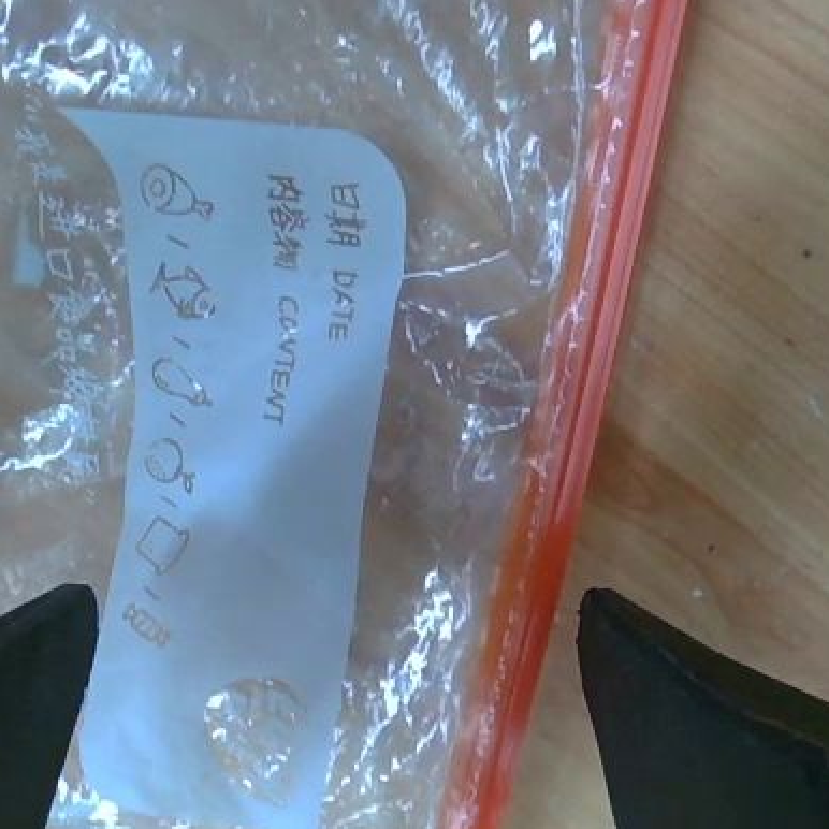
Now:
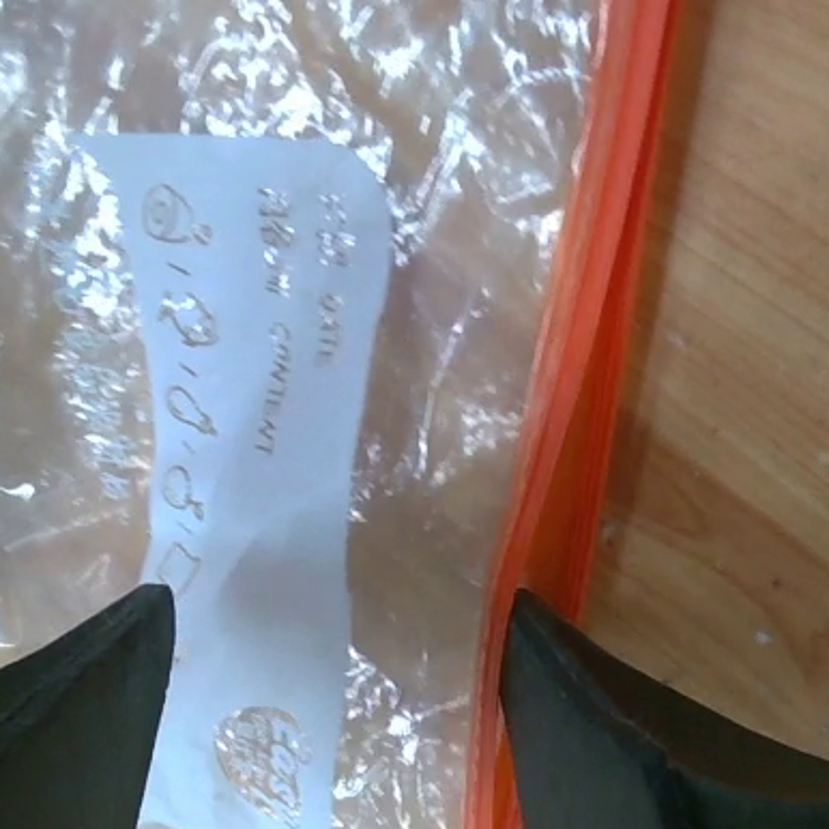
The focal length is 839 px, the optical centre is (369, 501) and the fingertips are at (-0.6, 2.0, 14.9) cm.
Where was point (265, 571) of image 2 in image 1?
[268, 542]
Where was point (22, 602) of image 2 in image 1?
out of view
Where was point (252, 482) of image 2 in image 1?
[254, 452]
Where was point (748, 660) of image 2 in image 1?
[686, 611]
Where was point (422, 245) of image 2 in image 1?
[434, 235]
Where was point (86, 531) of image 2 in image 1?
[45, 511]
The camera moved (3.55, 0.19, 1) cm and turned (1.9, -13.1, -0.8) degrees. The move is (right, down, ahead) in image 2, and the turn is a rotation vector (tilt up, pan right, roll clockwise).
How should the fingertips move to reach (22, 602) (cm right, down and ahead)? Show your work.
Match in image 1: out of view, so can't triangulate
Depth by eye ~ 21.0 cm
Right of the camera = (x - centre x) * depth / focal length = (22 - 369) * 21.0 / 839 = -8.7 cm
Down from the camera = (y - centre y) * depth / focal length = (602 - 501) * 21.0 / 839 = 2.5 cm
From the fingertips = (right, down, depth) - fingertips = (-8.7, 2.5, 21.0) - (-0.6, 2.0, 14.9) = (-8.1, 0.5, 6.1) cm
Between the fingers? no
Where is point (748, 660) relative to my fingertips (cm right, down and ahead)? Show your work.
Match in image 1: (686, 611)
Lens distortion: small
Corrected for the turn = (686, 611) rotated by (-1.9, 13.1, 0.8) degrees = (931, 662)
Disparity in x = 931 - 748 = 183 px
Pixels from centre = 931 - 369 = 562 px
Depth = (focal length * move right - pixels from centre * move ahead) / disparity = (839 * 3.55 - 562 * 1) / 183 = (2978.45 - 562) / 183 = 2416.45 / 183 = 13.2 cm
Right of the camera = (x - centre x) * depth / focal length = (748 - 369) * 13.2 / 839 = 6.0 cm
Down from the camera = (y - centre y) * depth / focal length = (660 - 501) * 13.2 / 839 = 2.5 cm
From the fingertips = (right, down, depth) - fingertips = (6.0, 2.5, 13.2) - (-0.6, 2.0, 14.9) = (6.6, 0.5, -1.7) cm
Between the fingers? no
